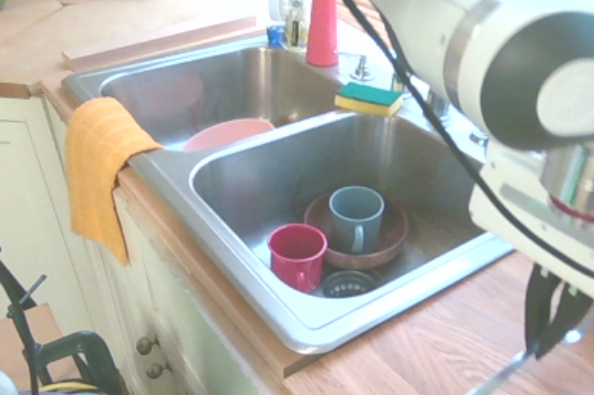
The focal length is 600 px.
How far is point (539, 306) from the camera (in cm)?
51.7
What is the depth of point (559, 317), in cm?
50.2
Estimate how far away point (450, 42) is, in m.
0.371
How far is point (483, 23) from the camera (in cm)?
34.9
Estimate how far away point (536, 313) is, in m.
0.522
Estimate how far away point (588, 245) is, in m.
0.452
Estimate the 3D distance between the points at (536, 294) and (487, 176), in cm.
10.9
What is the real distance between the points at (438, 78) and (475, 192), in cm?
16.6
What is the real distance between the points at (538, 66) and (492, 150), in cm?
20.3
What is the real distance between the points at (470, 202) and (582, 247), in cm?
11.2
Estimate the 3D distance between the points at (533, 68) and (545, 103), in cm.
2.3
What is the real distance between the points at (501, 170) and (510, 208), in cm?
3.3
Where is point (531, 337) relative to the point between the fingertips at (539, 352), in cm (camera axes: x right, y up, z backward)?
-1.1, 1.6, 1.3
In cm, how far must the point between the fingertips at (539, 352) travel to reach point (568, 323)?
5.3
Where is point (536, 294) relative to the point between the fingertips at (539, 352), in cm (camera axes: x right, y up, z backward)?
-1.4, 5.7, 3.1
